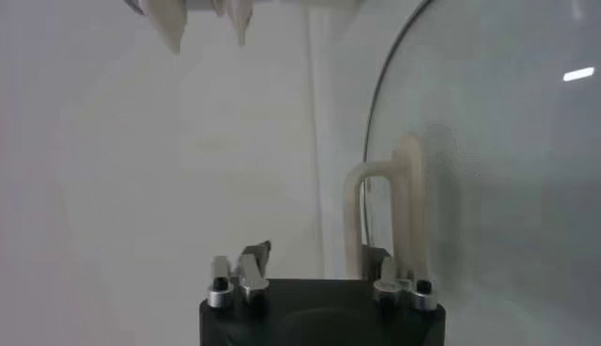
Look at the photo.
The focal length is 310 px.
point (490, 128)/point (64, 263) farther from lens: point (64, 263)
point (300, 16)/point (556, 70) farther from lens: point (300, 16)
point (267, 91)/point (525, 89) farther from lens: point (267, 91)
